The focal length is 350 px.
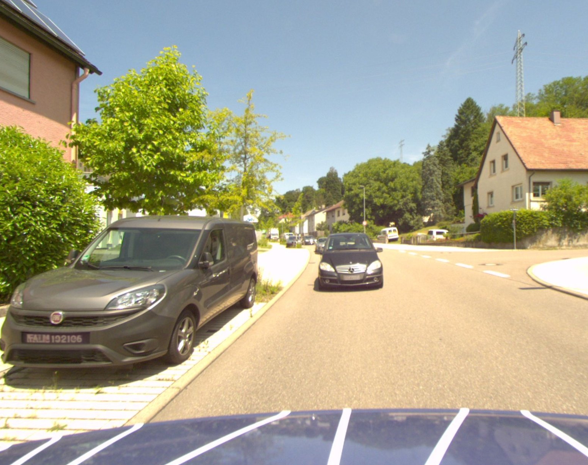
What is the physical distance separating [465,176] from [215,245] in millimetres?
53749

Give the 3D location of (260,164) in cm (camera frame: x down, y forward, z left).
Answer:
(-178, 939, 80)

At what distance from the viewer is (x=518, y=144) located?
24.9 metres

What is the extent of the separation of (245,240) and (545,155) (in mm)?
26882

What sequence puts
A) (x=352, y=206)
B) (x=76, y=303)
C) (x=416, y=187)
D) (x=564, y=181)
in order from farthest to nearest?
(x=352, y=206) > (x=416, y=187) > (x=564, y=181) > (x=76, y=303)

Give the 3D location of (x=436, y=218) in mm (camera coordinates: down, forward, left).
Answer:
(-2033, 50128, -21813)

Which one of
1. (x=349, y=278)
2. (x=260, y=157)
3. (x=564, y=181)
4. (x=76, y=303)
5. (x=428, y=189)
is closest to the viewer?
(x=76, y=303)

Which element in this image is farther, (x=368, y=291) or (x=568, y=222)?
(x=568, y=222)

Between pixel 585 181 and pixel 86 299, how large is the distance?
31.1 meters

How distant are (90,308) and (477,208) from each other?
34.2 metres

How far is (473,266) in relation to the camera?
1421 centimetres

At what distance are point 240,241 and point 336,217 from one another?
2794 inches

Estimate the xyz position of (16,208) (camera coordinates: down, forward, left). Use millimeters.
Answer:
(-414, 6847, 4689)

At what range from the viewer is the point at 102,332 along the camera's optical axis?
3.69 m

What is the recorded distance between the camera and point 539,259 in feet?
52.4

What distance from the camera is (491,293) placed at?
827 cm

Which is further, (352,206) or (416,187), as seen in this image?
(352,206)

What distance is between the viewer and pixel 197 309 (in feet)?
15.6

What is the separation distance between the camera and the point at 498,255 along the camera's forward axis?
19.4m

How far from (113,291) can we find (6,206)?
146 inches

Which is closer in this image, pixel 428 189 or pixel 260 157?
pixel 260 157

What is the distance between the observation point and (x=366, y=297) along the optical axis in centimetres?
886

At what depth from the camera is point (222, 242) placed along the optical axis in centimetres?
585
